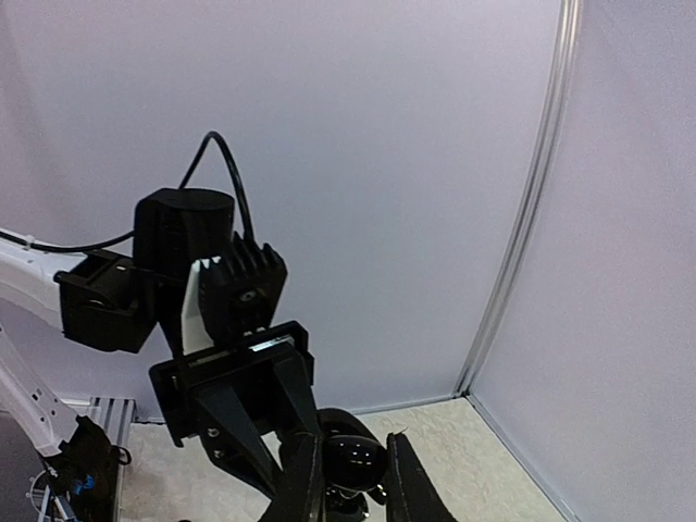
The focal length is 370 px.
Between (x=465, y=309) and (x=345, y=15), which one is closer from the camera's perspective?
(x=345, y=15)

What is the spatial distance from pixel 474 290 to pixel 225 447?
0.644 m

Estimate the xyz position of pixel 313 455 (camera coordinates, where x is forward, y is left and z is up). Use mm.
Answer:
(80, 9, -47)

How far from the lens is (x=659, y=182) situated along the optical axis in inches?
16.63

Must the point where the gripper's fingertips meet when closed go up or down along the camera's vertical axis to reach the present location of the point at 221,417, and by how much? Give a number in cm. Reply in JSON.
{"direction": "down", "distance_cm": 2.5}

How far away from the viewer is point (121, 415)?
540 mm

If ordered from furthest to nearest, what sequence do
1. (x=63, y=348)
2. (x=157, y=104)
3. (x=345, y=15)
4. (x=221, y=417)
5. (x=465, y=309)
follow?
(x=465, y=309), (x=63, y=348), (x=345, y=15), (x=157, y=104), (x=221, y=417)

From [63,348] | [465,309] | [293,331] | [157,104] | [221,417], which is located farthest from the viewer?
[465,309]

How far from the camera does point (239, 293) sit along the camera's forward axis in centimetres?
15.3

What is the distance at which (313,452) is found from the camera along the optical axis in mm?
81

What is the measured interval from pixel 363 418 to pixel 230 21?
71.4 cm

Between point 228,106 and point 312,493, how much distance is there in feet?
1.617

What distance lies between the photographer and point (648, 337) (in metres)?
0.433

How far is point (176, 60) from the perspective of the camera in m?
0.408

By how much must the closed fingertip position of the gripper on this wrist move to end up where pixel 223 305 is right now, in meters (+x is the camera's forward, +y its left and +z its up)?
(0.059, 0.055, 0.033)

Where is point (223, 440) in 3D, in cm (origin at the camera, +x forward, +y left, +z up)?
(18.0, 6.9, -10.0)

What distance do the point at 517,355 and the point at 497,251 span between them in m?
0.221

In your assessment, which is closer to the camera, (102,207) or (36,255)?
(36,255)

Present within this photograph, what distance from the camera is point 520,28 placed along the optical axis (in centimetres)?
53.6

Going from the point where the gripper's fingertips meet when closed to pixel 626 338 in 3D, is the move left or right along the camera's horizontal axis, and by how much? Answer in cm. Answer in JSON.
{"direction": "right", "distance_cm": 44.4}

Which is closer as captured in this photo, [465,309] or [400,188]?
[400,188]

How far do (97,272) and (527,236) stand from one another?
719 millimetres

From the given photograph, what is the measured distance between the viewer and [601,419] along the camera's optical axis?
0.491 m

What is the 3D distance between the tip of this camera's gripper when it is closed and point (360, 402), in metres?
0.712

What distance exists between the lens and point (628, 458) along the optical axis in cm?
42.5

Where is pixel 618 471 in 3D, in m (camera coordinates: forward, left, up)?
(0.434, -0.448, -0.353)

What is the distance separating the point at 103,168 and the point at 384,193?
428 mm
